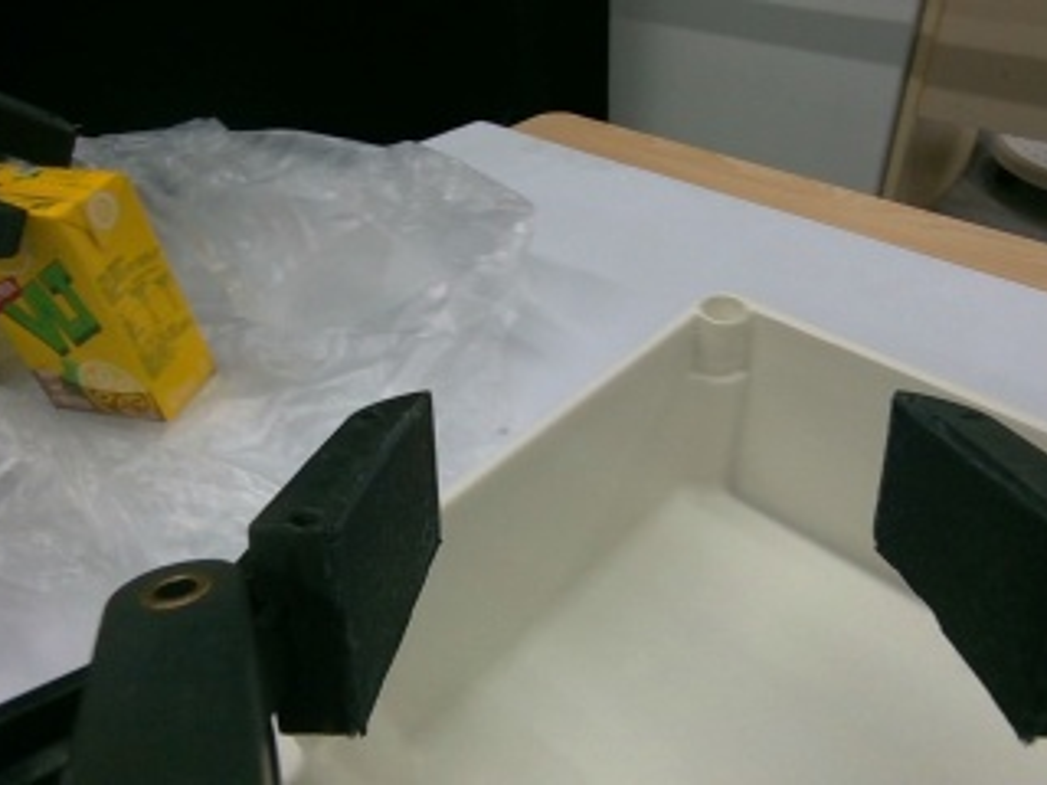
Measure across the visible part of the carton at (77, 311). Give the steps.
Real span ~ 11.2 cm
Opposite edges: (9, 164), (125, 414)
Apparent span = sqrt((125 - 9)**2 + (414 - 164)**2) = 276 px
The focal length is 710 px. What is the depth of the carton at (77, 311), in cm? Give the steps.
Depth = focal length * real span / apparent span = 710 * 11.2 / 276 = 28.8 cm
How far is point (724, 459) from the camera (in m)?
0.277
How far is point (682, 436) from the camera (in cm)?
26.4
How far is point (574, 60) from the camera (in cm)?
142.7
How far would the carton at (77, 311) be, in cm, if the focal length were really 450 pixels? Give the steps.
Depth = focal length * real span / apparent span = 450 * 11.2 / 276 = 18.3 cm
